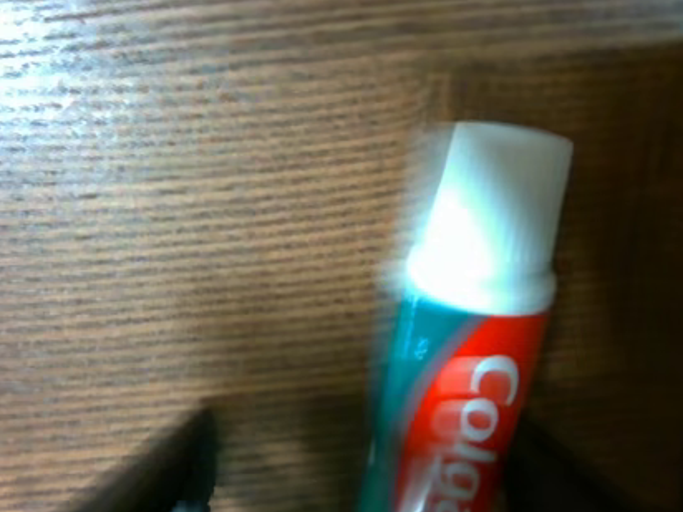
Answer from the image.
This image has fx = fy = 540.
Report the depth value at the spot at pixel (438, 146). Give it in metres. Roughly 0.085 metres from the viewpoint.
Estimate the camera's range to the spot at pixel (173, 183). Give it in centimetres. Its depth is about 8.5 centimetres.
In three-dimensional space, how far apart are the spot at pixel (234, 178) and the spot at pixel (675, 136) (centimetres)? Approximately 7.4 centimetres.
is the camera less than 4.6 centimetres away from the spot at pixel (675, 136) no
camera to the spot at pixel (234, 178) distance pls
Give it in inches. Estimated at 3.4 inches.
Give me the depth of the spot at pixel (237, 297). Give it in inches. The spot at pixel (237, 297) sits about 3.6 inches away.
